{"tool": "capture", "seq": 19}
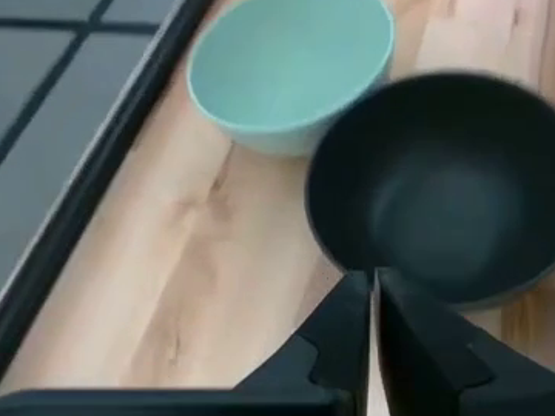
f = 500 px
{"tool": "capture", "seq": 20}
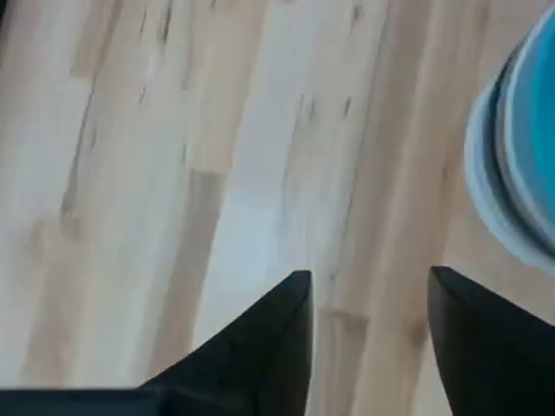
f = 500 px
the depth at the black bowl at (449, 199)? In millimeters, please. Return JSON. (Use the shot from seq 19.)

{"estimate_mm": 305}

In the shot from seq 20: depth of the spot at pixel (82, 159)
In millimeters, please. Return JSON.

{"estimate_mm": 417}

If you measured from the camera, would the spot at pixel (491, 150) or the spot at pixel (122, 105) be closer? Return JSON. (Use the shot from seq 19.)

{"estimate": "spot at pixel (491, 150)"}

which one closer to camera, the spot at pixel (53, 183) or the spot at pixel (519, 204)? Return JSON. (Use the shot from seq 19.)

{"estimate": "spot at pixel (519, 204)"}

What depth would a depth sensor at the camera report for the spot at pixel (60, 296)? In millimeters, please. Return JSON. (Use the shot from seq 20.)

{"estimate_mm": 411}

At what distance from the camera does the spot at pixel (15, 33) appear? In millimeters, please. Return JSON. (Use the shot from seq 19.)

{"estimate_mm": 2126}

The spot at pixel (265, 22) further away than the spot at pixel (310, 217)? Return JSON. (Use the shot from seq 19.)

{"estimate": true}

